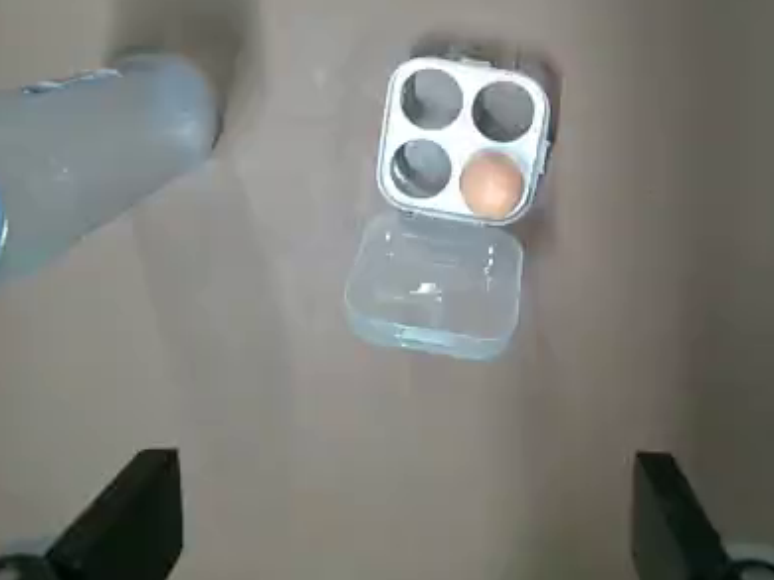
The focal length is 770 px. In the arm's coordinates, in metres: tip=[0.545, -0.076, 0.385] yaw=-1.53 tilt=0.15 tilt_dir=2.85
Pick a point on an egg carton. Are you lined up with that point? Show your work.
Egg carton: pixel (466, 135)
Going straight down, the gripper lands at: (475, 146)
Error right in the picture ≈ -0.006 m
Error up in the picture ≈ 0.007 m
Picture right, in the arm's axes = (cos(yaw), sin(yaw)) = (cos(-1.53), sin(-1.53)) = (0.041, -0.999)
Picture up, in the arm's axes = (-sin(yaw), cos(yaw)) = (0.999, 0.041)
Move = error right × picture right + error up × picture up = -0.006 × (0.041, -0.999) + 0.007 × (0.999, 0.041) = (0.007, 0.006) m
Target = tip + move = (0.545, -0.076) + (0.007, 0.006) = (0.552, -0.070) m
Distance to move = √(0.007² + 0.006²) = 0.009 m
Lined up (within 0.02 m)? 0.009 < 0.02, so yes
